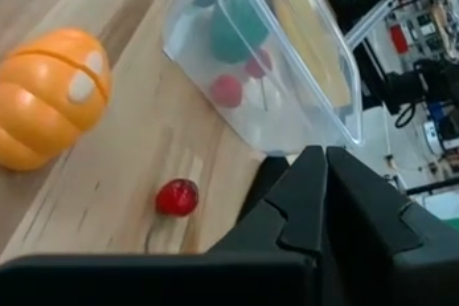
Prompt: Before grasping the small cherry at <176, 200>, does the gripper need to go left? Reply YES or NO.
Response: YES

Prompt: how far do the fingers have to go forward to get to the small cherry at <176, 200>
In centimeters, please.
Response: 10.2

